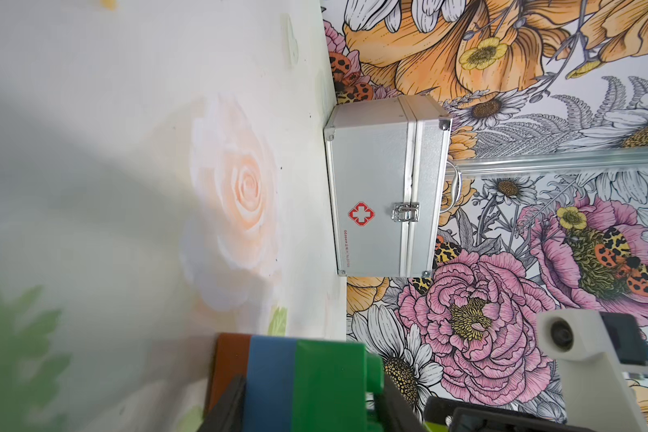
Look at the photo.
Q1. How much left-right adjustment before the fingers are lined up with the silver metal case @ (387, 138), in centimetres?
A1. The arm's lateral step to align the jaws with the silver metal case @ (387, 138) is 9.9 centimetres right.

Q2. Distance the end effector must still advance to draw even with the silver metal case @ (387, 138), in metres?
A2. The forward distance from the fingertips along the approach axis to the silver metal case @ (387, 138) is 0.316 metres.

